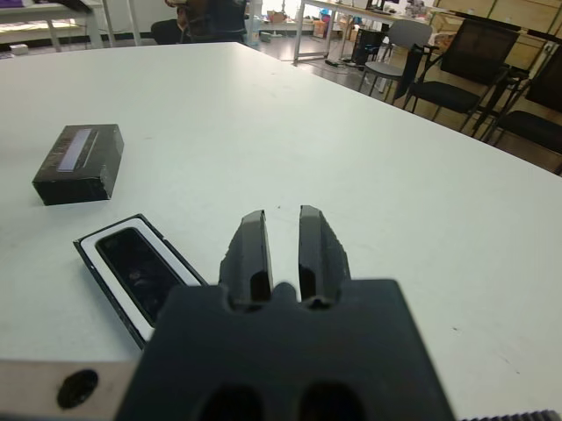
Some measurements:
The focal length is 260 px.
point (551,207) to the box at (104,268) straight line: 55.9 centimetres
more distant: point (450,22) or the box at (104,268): point (450,22)
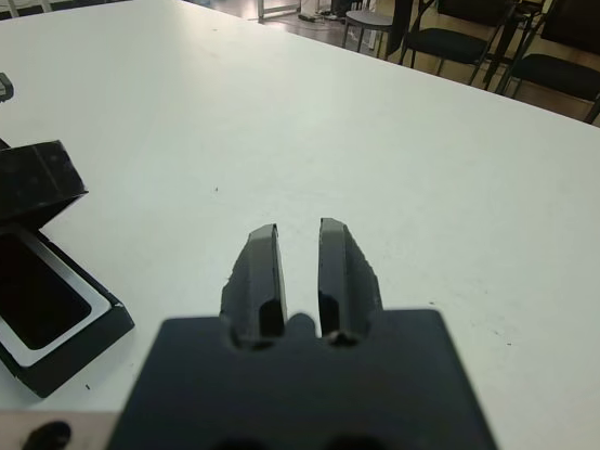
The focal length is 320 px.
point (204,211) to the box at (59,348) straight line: 13.3 centimetres
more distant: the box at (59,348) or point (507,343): point (507,343)
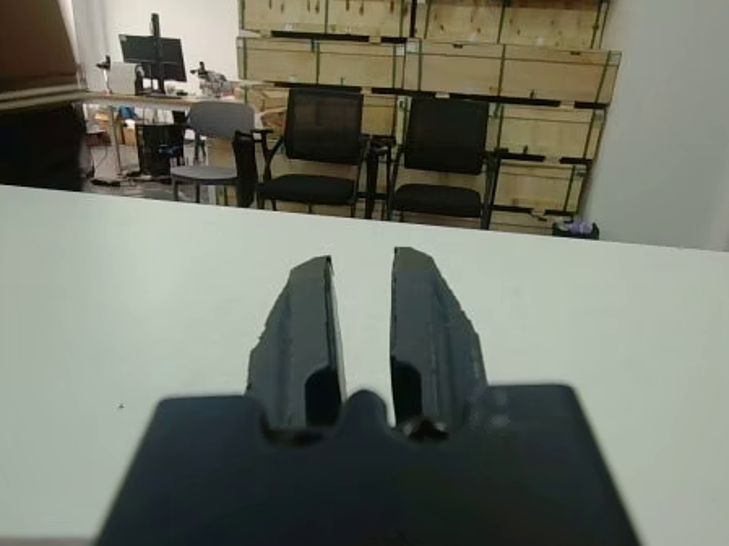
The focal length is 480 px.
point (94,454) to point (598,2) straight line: 367.6 centimetres
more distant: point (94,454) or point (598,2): point (598,2)
